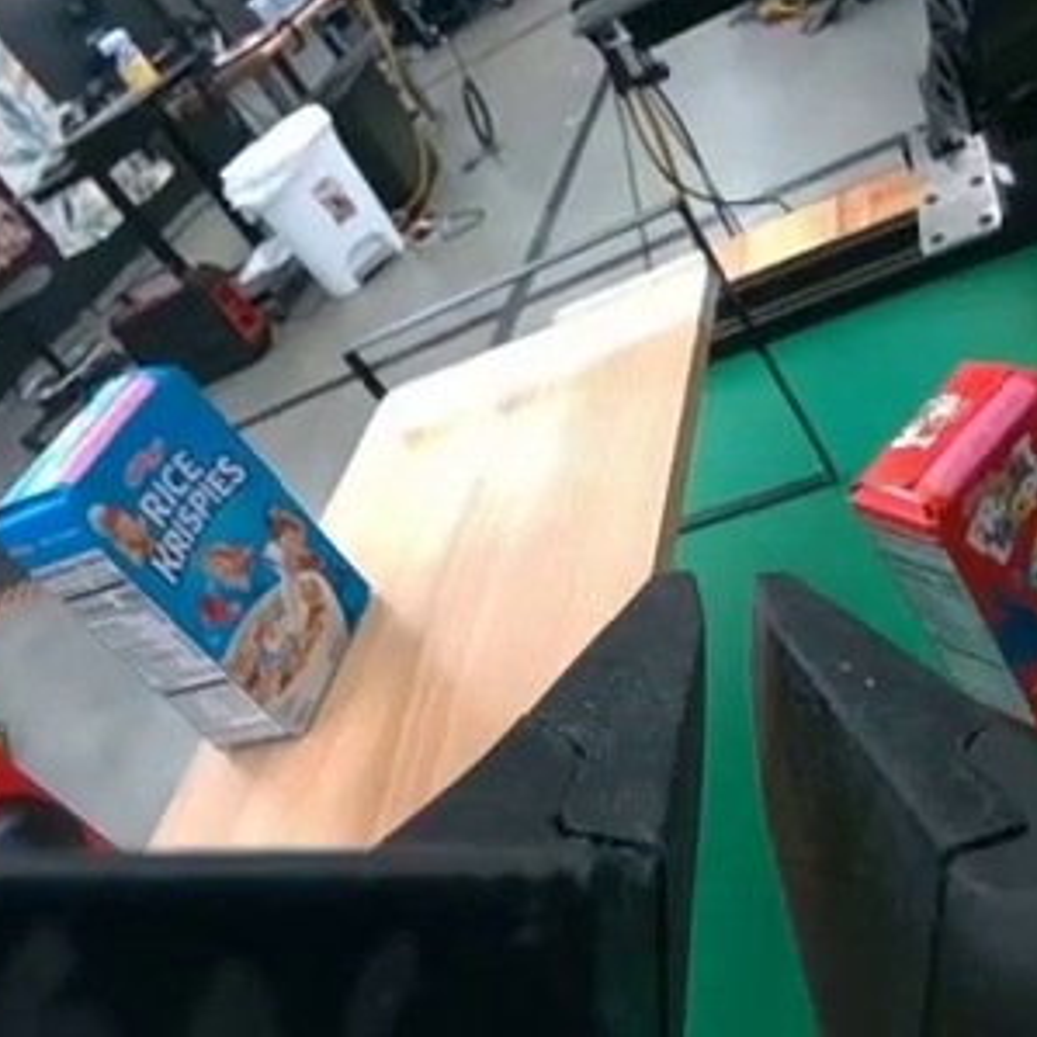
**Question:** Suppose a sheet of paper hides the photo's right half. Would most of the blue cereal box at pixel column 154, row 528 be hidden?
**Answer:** No.

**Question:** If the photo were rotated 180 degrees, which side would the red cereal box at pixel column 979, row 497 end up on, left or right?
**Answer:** Left.

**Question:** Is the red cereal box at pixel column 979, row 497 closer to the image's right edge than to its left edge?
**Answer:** Yes.

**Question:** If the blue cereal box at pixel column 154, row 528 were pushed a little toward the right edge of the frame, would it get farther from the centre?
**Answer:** No.

